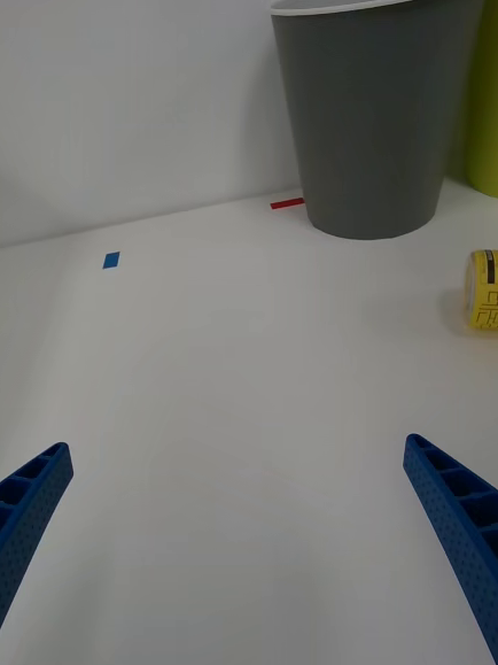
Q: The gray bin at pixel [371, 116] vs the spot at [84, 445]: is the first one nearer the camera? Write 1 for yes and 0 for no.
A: 0
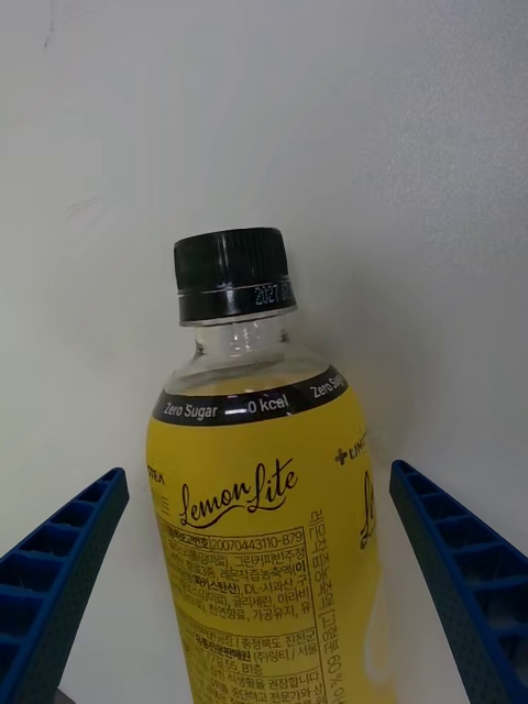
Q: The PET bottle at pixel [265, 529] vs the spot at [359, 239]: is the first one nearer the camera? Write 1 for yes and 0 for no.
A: 1
